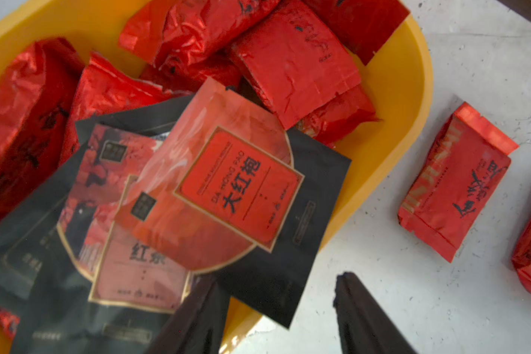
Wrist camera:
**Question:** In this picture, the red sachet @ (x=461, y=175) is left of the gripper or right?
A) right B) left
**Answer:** A

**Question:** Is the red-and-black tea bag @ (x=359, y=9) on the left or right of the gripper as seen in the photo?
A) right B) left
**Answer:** A

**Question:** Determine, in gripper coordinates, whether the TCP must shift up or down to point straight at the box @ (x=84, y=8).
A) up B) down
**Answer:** A

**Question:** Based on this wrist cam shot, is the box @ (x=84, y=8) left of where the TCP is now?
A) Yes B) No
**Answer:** A

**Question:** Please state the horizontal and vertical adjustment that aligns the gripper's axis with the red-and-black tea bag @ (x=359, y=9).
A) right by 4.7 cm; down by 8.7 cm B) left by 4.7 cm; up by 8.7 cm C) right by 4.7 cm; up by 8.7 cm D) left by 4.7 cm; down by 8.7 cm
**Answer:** C

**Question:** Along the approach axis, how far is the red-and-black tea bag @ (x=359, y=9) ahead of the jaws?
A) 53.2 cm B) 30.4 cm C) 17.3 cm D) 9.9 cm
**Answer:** D

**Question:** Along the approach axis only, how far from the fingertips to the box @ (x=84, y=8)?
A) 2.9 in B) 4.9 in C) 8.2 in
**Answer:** A

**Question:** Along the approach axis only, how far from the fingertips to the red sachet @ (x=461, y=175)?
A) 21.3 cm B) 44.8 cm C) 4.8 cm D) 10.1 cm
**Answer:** D

